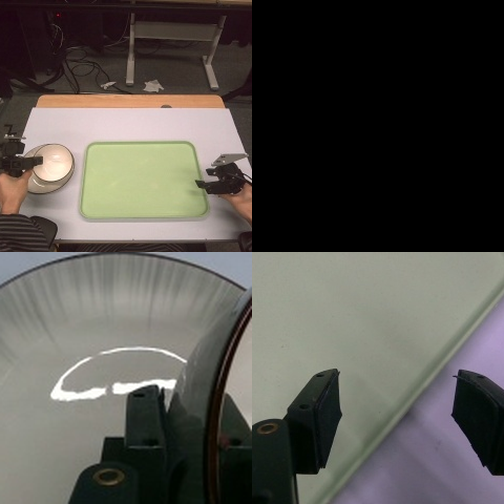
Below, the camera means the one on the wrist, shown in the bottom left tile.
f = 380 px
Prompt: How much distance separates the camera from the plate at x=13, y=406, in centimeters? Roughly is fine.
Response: I'd estimate 23 centimeters.

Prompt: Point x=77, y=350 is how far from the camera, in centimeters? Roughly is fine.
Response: Looks like 24 centimeters.

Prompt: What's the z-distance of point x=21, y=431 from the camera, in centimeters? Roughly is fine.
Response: It's 22 centimeters away.

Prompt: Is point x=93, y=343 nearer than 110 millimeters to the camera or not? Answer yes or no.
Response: no

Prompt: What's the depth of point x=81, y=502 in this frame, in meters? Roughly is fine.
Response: I'd estimate 0.07 meters.

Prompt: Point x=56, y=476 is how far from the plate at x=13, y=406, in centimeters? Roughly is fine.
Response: roughly 5 centimeters

